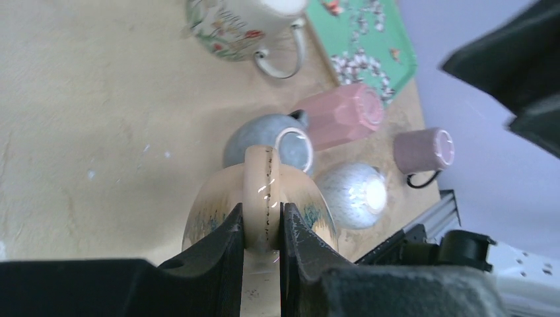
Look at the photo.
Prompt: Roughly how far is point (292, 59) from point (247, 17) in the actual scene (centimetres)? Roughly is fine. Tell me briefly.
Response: Around 16 centimeters.

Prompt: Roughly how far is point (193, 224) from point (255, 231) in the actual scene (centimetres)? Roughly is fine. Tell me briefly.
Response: Around 8 centimeters.

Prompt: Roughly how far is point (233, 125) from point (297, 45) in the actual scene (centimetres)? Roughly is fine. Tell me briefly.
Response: Around 12 centimeters.

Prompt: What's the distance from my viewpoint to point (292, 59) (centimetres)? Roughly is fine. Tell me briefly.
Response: The depth is 44 centimeters.

